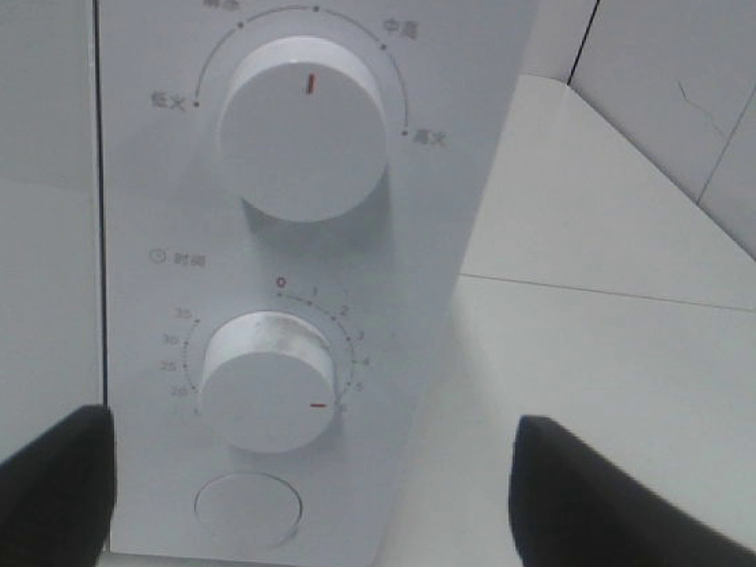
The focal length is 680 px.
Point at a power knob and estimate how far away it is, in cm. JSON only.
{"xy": [305, 128], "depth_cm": 14.1}
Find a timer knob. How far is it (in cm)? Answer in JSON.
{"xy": [269, 381], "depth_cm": 17.4}
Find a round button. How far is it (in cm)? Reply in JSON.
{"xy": [246, 509], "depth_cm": 22.0}
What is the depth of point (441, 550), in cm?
27.3
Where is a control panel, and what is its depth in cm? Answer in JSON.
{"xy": [293, 265], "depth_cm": 17.5}
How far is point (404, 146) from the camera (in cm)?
15.9
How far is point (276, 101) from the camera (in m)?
0.138
